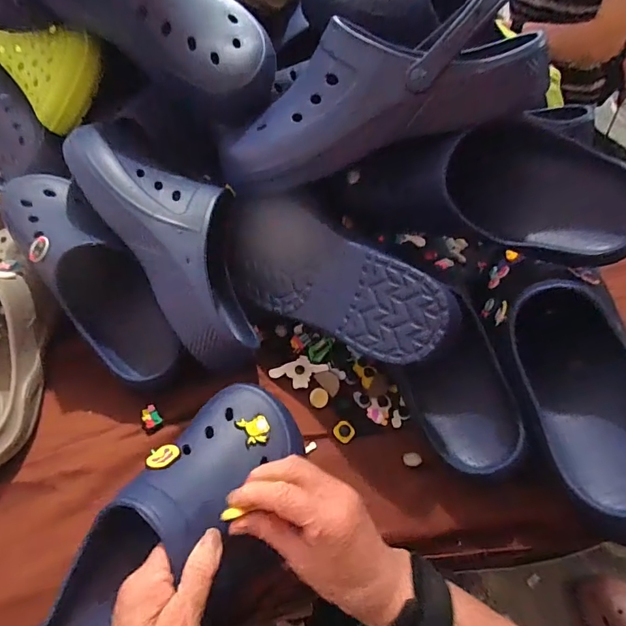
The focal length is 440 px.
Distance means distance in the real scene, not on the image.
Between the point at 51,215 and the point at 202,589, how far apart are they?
37.4 cm

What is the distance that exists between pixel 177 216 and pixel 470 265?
0.340 meters

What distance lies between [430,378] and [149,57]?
0.416m

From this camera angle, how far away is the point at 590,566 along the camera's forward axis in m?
0.896

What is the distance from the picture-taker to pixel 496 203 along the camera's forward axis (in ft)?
1.376

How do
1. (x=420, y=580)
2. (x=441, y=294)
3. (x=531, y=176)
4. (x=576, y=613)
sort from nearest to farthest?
(x=420, y=580), (x=441, y=294), (x=531, y=176), (x=576, y=613)

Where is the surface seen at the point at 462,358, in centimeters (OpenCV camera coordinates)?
(14.1, 4.3, 42.4)

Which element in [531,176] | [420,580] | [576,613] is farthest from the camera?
[576,613]

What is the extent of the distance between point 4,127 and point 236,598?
1.987ft

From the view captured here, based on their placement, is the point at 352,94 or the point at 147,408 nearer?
the point at 352,94

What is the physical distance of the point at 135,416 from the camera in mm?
434

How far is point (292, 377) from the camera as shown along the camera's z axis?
46.9cm

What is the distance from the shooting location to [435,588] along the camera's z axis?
0.981 feet

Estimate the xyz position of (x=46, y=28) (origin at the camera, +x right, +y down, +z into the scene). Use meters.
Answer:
(-0.315, -0.335, 0.514)

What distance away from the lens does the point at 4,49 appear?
0.527m

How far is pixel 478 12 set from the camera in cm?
34.4

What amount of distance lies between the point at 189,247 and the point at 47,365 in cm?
20.1

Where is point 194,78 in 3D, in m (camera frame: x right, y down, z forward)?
(-0.115, -0.227, 0.428)

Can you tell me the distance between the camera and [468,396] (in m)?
0.422

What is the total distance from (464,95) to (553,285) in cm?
17.5

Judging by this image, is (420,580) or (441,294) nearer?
(420,580)

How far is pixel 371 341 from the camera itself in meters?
0.388
